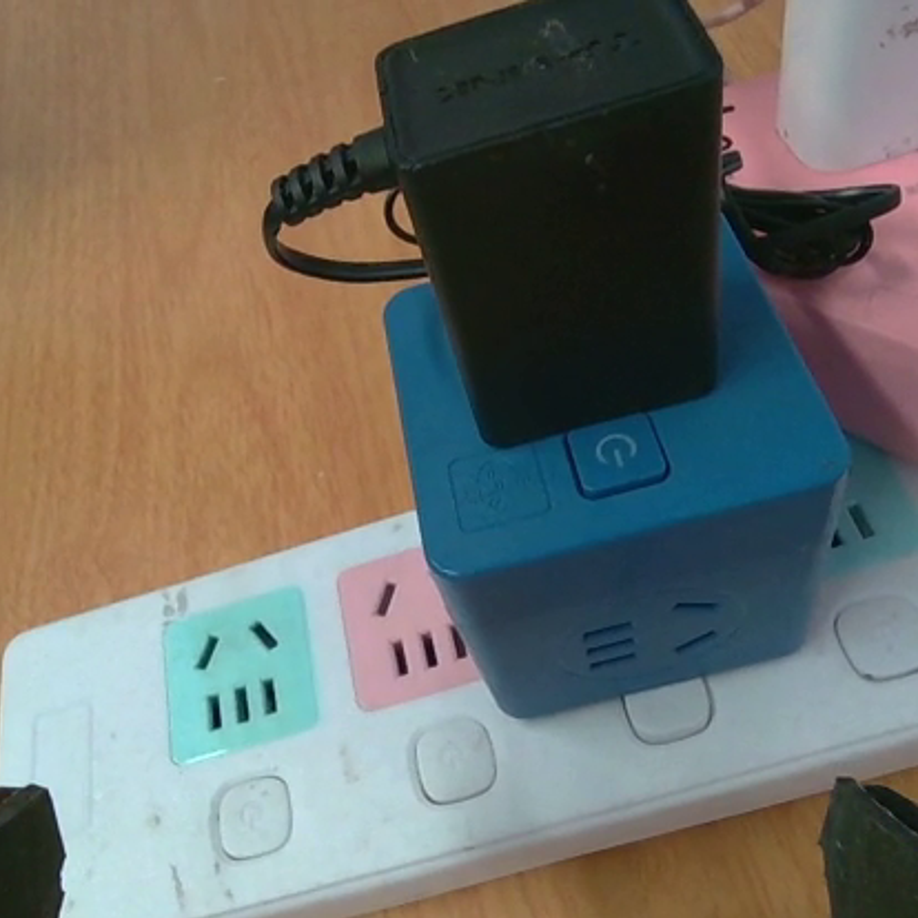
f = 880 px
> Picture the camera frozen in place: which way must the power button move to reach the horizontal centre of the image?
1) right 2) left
2
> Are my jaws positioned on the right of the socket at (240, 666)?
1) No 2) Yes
2
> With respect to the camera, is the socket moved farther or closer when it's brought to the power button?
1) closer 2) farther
1
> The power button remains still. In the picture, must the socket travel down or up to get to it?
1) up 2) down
1
